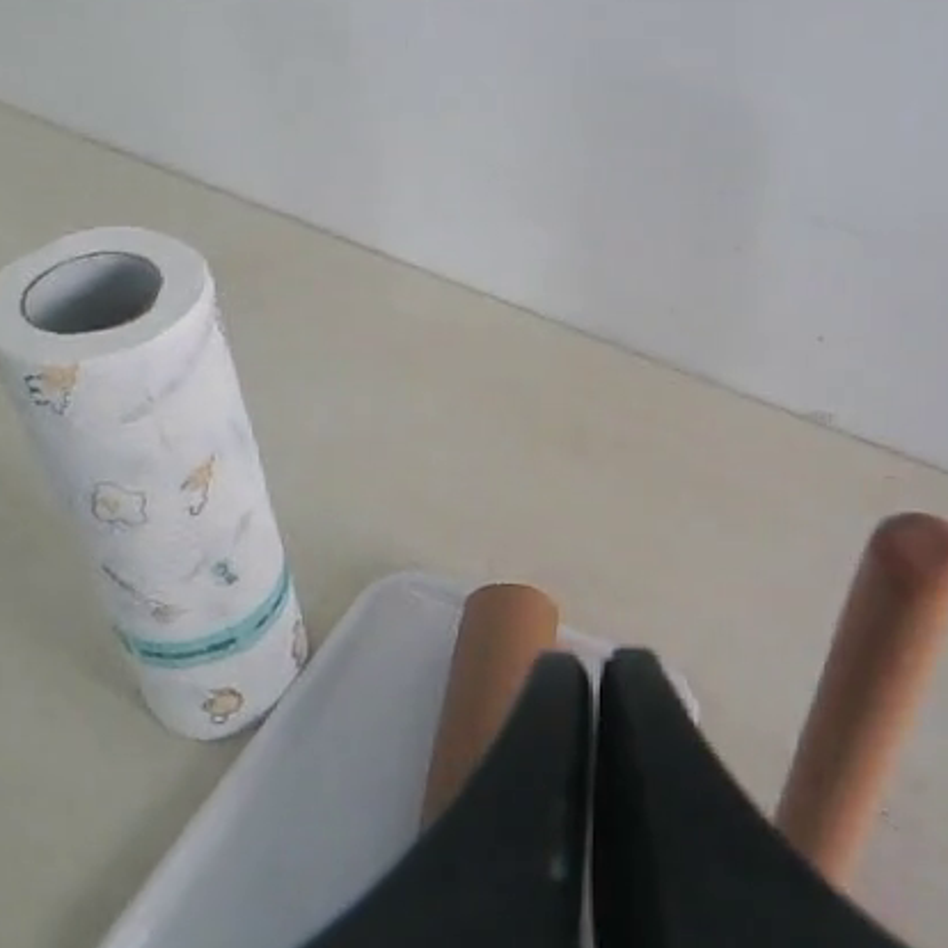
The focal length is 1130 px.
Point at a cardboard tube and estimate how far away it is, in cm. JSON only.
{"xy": [914, 571], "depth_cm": 25.3}
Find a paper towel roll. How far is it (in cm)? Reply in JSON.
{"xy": [182, 445], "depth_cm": 44.5}
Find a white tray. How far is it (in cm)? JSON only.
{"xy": [310, 816], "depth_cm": 54.0}
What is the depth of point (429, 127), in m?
0.761
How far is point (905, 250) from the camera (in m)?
0.633
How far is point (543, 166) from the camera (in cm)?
73.1
